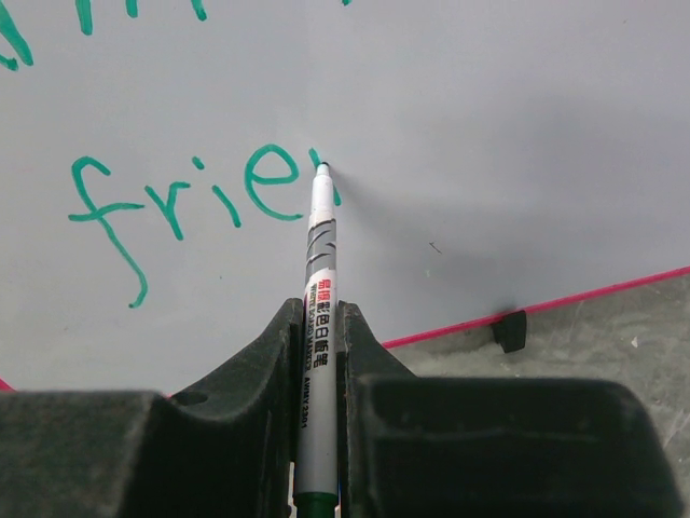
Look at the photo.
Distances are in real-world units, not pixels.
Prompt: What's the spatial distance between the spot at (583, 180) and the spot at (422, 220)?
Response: About 7.8 centimeters, straight-line.

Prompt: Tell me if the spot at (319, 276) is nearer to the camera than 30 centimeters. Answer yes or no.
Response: yes

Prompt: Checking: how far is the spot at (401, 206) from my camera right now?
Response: I'd estimate 21.1 centimeters.

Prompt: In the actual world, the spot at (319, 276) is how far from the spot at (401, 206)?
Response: I get 7.9 centimeters.

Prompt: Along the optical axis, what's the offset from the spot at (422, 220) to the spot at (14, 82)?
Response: That's about -6.5 centimeters.

